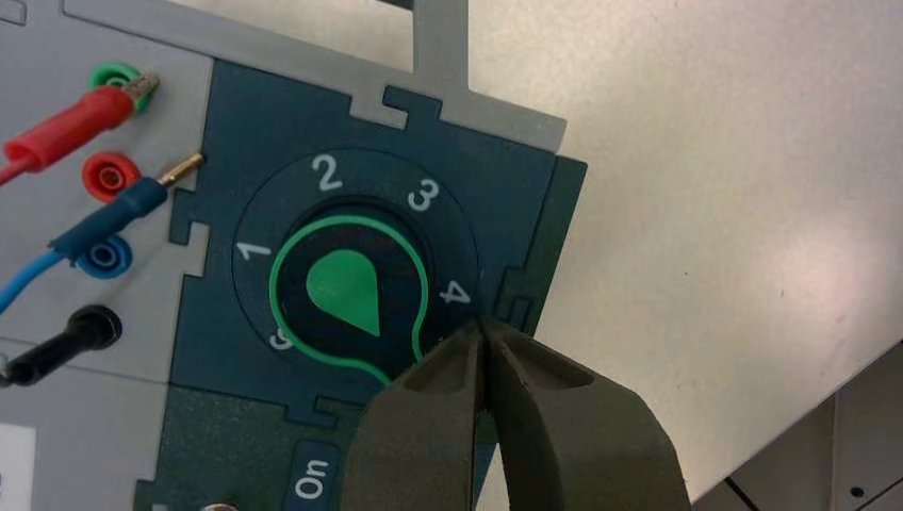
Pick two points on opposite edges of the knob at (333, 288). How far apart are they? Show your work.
Physical span: about 4.1 cm
Edge pixels: (269, 281), (428, 299)
Span in the image = sqrt((428 - 269)^2 + (299 - 281)^2) = 160 px
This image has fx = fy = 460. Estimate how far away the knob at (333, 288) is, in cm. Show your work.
Depth = focal length * physical span / span in the image = 460 * 4.1 / 160 = 11.8 cm
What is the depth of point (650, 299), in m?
0.252
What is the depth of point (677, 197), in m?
0.239
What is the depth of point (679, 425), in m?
0.274
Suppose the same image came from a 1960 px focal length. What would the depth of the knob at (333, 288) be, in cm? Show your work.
Depth = focal length * physical span / span in the image = 1960 * 4.1 / 160 = 50.2 cm
